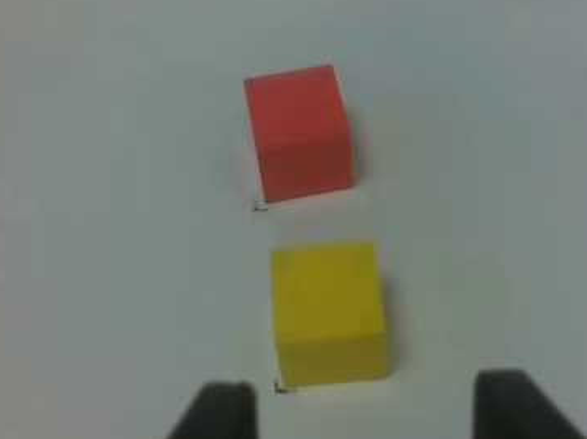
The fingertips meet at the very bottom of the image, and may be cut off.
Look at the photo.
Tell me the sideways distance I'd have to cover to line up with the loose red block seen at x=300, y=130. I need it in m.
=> Looks like 0.011 m to the left.
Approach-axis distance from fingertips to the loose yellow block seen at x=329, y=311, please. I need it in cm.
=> 21.5 cm ahead.
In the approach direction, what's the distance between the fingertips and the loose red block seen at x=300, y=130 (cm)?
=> 29.1 cm.
